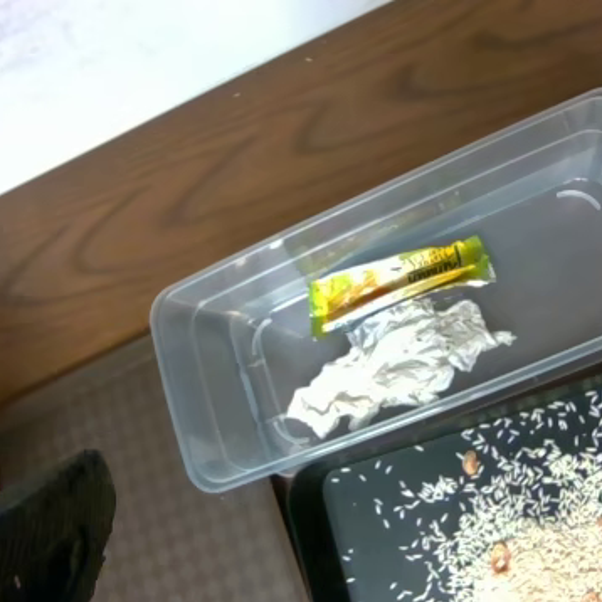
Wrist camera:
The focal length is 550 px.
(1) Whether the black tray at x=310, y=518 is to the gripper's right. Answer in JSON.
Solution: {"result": false}
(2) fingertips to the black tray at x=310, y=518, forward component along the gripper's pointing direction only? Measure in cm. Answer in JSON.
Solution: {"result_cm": 22.5}
